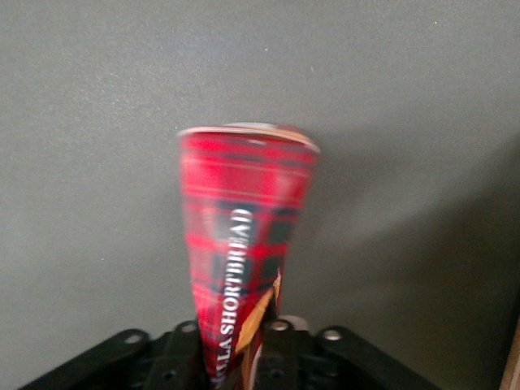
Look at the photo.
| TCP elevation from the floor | 4.1 cm. |
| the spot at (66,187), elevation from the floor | 0.0 cm. |
